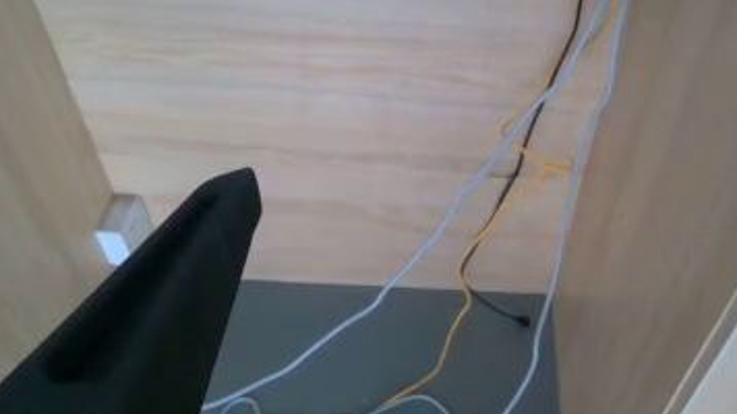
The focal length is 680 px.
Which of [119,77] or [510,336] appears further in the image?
[510,336]

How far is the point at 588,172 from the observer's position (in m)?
0.981

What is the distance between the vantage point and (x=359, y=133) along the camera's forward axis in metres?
1.029

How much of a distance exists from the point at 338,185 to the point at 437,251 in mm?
212

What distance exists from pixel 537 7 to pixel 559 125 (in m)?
0.183

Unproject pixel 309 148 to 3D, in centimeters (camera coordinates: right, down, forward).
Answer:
(-8.1, -8.5, 106.2)

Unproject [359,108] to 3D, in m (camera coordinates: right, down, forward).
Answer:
(-0.008, -0.135, 0.998)

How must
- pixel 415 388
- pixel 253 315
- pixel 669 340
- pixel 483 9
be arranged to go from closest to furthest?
pixel 669 340 → pixel 483 9 → pixel 415 388 → pixel 253 315

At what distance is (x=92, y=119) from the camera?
3.553 feet

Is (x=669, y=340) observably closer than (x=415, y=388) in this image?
Yes

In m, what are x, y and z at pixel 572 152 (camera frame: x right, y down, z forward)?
(0.297, -0.078, 0.986)

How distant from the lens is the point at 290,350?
118.5 cm

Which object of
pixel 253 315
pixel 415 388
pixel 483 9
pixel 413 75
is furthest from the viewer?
pixel 253 315

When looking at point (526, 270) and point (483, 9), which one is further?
point (526, 270)

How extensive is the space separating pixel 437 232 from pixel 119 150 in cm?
49.9

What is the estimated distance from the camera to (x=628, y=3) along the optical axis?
81.2 centimetres

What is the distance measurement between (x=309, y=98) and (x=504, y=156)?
0.289 meters

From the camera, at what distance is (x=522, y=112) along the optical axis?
956mm

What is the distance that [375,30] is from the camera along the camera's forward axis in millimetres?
906

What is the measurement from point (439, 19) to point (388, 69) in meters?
0.103

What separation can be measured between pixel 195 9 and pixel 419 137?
336mm

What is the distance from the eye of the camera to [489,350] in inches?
45.39

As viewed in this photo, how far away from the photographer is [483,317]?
1194mm
